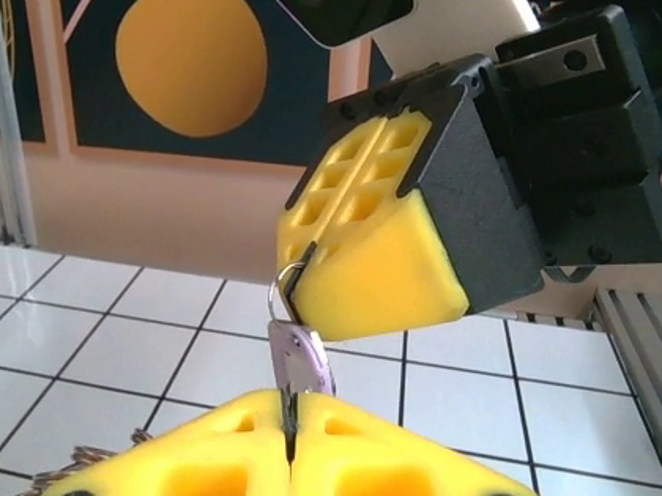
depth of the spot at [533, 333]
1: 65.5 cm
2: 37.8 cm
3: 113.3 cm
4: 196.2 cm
1
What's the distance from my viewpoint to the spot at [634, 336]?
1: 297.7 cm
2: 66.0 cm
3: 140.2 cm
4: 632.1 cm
2
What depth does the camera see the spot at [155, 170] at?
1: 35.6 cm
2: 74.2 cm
2
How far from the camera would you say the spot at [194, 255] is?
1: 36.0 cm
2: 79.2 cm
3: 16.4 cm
2
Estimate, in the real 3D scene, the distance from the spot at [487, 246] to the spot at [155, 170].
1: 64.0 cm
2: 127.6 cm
1
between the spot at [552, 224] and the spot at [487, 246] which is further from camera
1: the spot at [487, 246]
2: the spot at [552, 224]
2
